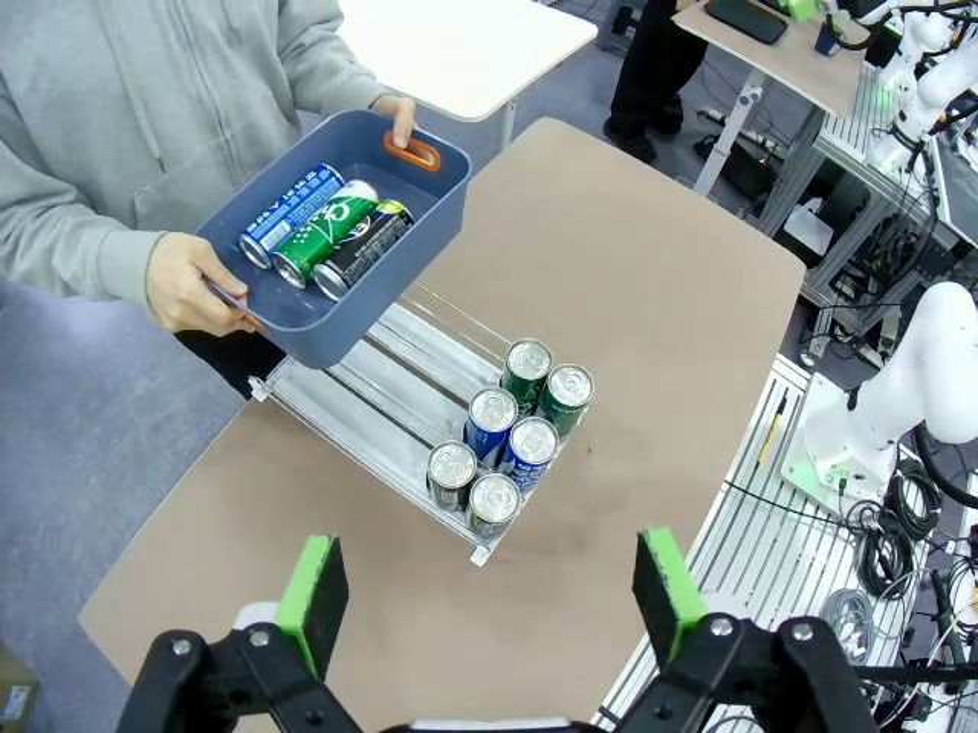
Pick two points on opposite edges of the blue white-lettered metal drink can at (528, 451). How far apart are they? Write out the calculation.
Physical size ≈ 4.7 cm
Edge pixels: (510, 440), (548, 465)
Size in pixels = √((548 - 510)² + (465 - 440)²) = 45 px
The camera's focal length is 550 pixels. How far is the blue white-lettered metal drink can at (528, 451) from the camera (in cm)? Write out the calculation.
Depth = focal length × physical size / size in pixels = 550 × 4.7 / 45 = 57.4 cm
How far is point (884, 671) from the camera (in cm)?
56.0
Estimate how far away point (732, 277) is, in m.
0.882
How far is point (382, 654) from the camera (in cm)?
57.7
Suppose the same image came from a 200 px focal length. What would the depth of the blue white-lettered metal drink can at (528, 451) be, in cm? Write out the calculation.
Depth = focal length × physical size / size in pixels = 200 × 4.7 / 45 = 20.9 cm
